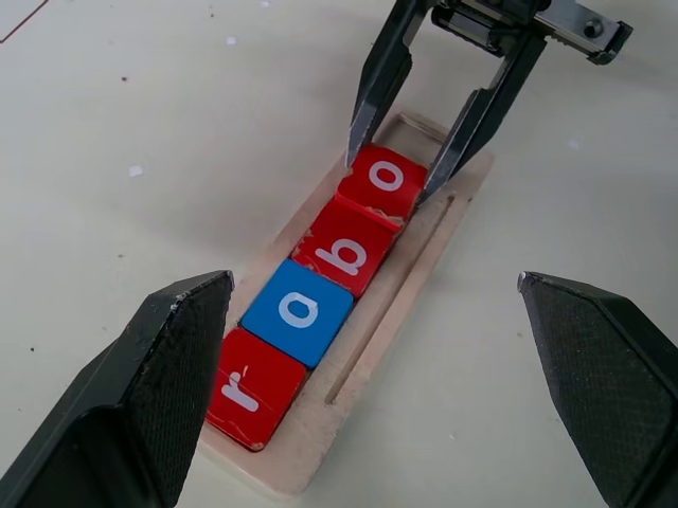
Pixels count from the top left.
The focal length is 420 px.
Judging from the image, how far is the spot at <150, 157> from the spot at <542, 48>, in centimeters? ~17.0 centimeters
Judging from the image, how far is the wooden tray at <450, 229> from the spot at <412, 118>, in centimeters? ~6.4 centimeters
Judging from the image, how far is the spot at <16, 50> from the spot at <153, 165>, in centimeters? ~10.1 centimeters
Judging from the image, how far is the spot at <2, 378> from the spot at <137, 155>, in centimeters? ~10.2 centimeters
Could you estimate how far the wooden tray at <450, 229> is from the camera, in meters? ~0.181 meters
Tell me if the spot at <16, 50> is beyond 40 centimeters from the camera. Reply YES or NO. NO
